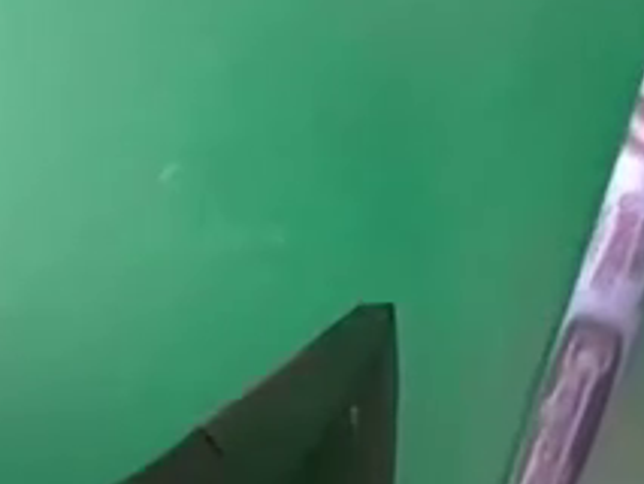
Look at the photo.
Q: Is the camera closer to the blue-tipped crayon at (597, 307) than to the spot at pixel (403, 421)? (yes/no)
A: Yes.
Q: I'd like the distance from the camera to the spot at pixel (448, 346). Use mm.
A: 123
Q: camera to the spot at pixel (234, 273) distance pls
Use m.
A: 0.13
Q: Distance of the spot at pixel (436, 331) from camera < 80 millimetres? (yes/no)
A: No.
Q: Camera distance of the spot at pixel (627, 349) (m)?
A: 0.11
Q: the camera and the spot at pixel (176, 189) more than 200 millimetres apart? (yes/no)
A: No.
